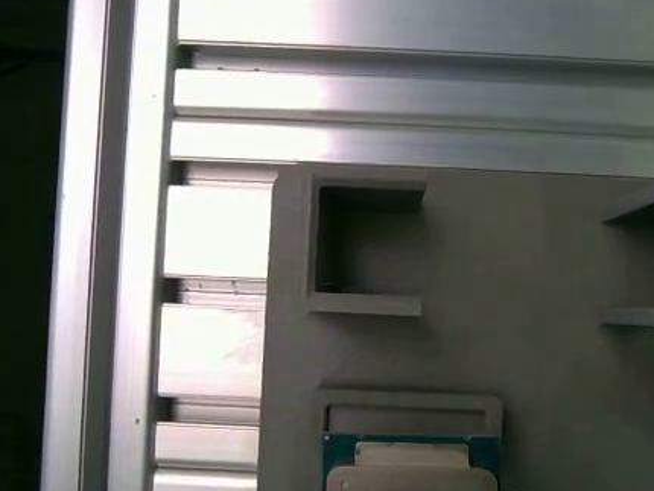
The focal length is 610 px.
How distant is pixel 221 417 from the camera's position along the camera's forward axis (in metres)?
0.204

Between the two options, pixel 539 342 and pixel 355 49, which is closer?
pixel 539 342

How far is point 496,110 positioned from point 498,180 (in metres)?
0.026

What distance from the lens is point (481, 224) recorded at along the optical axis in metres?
0.194

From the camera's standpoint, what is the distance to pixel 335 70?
0.691ft

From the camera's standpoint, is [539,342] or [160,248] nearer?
[539,342]

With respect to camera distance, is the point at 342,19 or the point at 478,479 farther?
the point at 342,19

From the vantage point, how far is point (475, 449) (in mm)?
153

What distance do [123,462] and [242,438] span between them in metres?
0.041

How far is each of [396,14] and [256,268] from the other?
0.324ft

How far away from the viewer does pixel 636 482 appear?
182mm

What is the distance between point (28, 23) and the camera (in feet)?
3.685

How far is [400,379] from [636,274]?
0.084 m

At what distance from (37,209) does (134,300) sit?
1.002 meters

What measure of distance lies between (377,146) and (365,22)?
0.043 metres

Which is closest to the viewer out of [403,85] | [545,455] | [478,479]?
[478,479]

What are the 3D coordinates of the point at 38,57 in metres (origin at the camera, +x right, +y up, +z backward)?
(-0.503, 0.329, -1.114)

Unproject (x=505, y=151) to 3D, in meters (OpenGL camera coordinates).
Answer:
(0.061, 0.032, -0.202)

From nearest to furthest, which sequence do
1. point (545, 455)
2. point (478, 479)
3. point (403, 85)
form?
point (478, 479) < point (545, 455) < point (403, 85)

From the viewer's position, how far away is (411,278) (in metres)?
0.194

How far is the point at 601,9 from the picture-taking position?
8.01 inches

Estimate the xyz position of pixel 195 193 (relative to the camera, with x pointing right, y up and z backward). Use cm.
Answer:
(-4.4, 1.7, -21.0)

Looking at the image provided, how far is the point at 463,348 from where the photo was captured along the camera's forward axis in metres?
0.191
